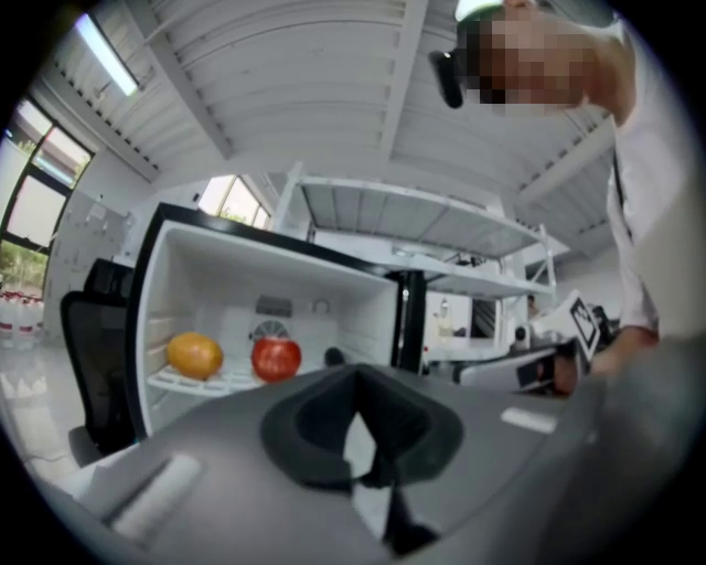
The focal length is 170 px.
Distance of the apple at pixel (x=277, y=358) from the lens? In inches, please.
approximately 8.5 inches
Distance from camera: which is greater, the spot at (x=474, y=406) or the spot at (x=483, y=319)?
the spot at (x=483, y=319)
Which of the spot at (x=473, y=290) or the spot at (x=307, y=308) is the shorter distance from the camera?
the spot at (x=307, y=308)
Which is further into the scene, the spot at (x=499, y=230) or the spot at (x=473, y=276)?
the spot at (x=499, y=230)
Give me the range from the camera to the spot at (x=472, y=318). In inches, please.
approximately 121.9 inches
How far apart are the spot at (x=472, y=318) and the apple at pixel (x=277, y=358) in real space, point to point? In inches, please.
approximately 155.6 inches
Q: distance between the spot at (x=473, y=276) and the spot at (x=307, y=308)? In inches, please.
approximately 33.4 inches
